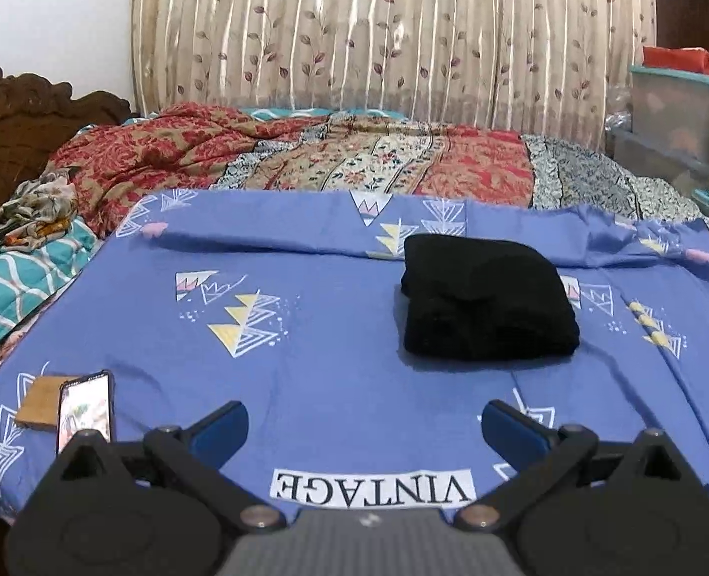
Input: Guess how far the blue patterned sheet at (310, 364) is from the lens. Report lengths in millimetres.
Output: 395
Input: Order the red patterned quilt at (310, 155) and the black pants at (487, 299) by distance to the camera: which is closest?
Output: black pants
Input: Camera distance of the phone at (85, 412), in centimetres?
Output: 30.2
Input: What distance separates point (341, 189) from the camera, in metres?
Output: 0.708
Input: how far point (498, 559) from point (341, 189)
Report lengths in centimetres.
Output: 70.6
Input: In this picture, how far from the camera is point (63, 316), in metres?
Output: 0.471
